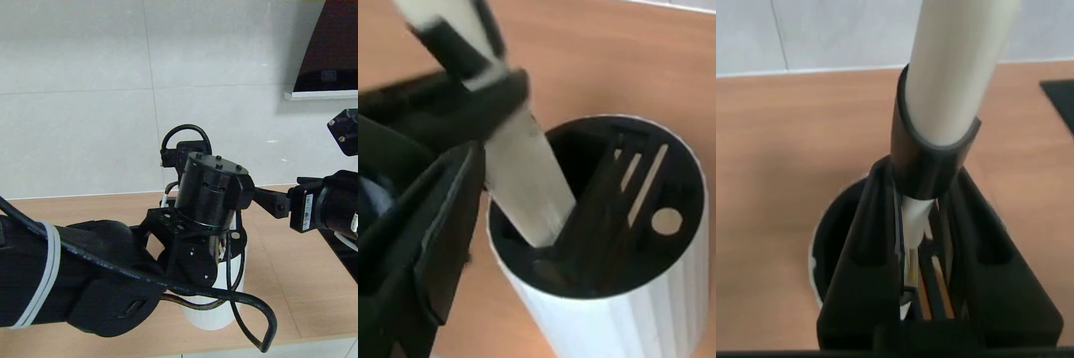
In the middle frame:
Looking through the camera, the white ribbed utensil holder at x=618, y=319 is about 317 mm away.
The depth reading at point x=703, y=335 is 415 mm.
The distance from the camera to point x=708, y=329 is 417 mm.
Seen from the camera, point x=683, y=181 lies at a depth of 336 mm.
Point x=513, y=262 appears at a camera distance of 336 mm.
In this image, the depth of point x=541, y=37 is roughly 756 mm.
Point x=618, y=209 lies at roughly 335 mm from the camera.
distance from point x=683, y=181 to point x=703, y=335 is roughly 167 mm
